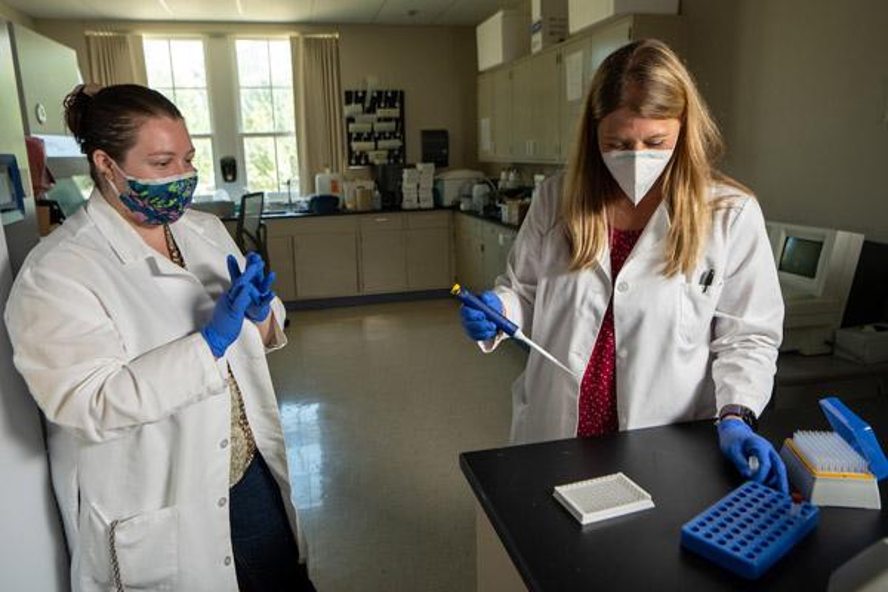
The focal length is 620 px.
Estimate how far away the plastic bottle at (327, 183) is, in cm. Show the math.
Edges: (327, 168), (327, 194)
Real size ≈ 24.0 cm
Apparent size = 194 - 168 = 26 px
Distance = focal length × real size / apparent size = 620 × 24.0 / 26 = 572.3 cm
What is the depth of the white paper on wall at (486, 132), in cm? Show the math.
Edges: (485, 117), (486, 150)
Real size ≈ 29.3 cm
Apparent size = √((486 - 485)² + (150 - 117)²) = 33 px
Distance = focal length × real size / apparent size = 620 × 29.3 / 33 = 550.5 cm
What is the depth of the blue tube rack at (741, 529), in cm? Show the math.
Edges: (681, 544), (818, 510)
Real size ≈ 17.8 cm
Apparent size = √((818 - 681)² + (544 - 510)²) = 141 px
Distance = focal length × real size / apparent size = 620 × 17.8 / 141 = 78.3 cm
